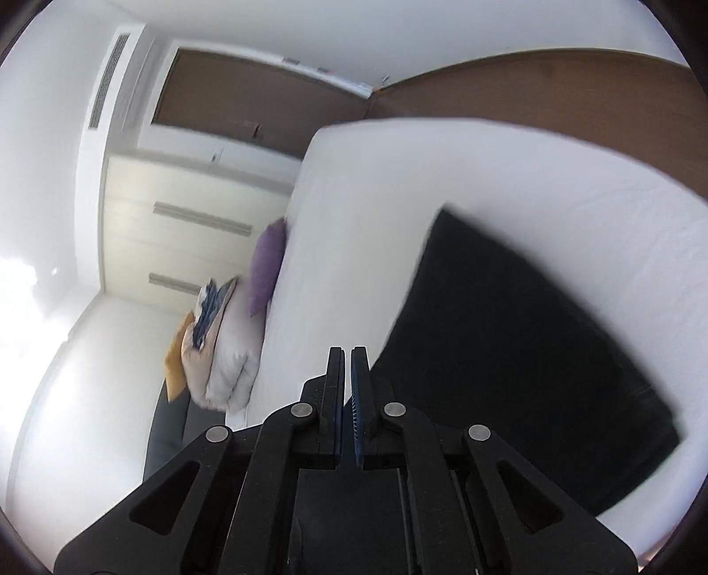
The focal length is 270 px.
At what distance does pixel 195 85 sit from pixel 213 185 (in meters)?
1.452

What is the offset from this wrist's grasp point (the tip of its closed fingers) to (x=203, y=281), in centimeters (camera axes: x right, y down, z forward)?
(-167.3, -11.6, 274.2)

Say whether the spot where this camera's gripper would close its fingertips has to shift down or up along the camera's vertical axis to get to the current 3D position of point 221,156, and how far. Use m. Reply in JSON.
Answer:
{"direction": "up", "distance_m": 1.583}

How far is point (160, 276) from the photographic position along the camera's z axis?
2.696 meters

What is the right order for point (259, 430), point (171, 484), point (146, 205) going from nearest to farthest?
point (171, 484) → point (259, 430) → point (146, 205)

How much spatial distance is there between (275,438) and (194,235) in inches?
117.90

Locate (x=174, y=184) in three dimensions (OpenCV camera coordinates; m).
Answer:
(-1.717, -1.036, 2.175)

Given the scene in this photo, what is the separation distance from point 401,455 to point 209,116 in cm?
351.3

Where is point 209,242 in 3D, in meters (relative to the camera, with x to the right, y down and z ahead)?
(-1.458, -0.486, 2.613)

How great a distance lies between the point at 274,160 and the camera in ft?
9.433

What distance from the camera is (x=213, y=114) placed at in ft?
7.937

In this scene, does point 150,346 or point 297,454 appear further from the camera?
point 150,346

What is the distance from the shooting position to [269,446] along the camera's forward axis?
0.062 metres

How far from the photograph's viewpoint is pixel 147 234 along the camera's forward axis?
2369mm

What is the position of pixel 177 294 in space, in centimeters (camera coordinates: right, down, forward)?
(-208.1, 7.4, 289.8)

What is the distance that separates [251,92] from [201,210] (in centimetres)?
150.5

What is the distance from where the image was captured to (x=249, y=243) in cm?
271.2

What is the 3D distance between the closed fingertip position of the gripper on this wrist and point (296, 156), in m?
3.274

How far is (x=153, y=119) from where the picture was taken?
2192 mm

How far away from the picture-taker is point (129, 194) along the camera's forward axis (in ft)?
6.792

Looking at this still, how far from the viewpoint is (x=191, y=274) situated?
2.788 meters

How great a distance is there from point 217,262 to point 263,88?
2.083 meters

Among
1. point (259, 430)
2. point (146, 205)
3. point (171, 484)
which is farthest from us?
point (146, 205)

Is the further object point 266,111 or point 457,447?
point 266,111

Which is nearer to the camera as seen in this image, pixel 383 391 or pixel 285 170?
pixel 383 391

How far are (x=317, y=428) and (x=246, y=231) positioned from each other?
2.824 metres

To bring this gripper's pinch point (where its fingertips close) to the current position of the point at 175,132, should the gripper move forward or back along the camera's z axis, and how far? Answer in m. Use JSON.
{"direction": "forward", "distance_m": 2.259}
